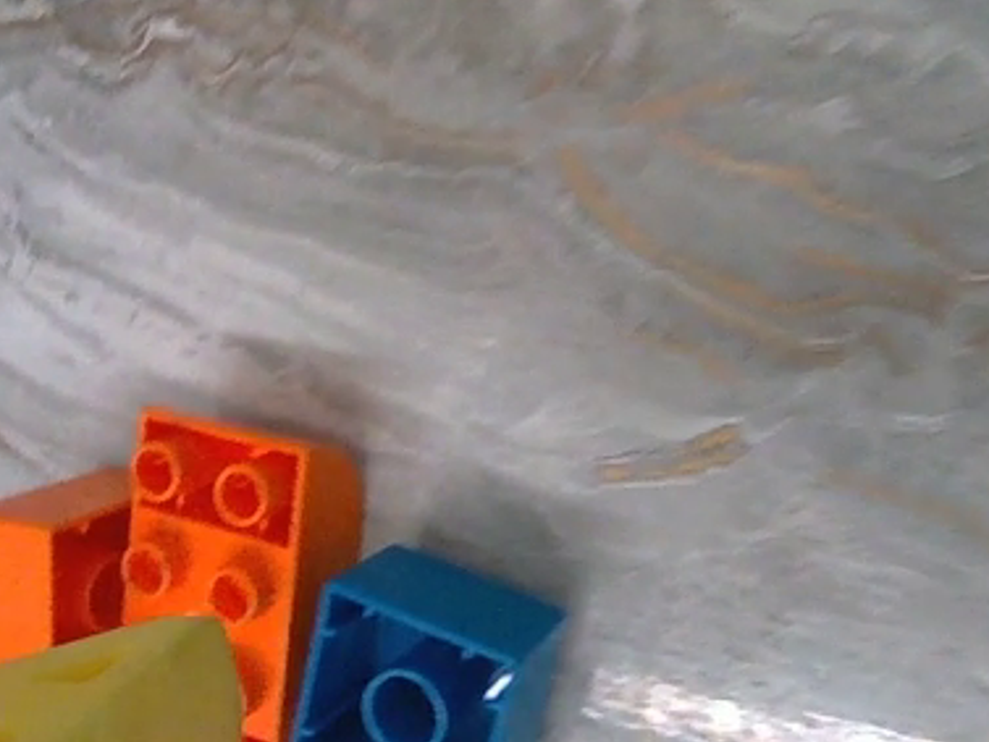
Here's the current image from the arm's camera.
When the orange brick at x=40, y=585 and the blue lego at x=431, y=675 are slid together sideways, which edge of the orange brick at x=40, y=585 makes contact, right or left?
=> right
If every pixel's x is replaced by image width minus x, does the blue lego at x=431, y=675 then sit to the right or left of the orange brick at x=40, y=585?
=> left
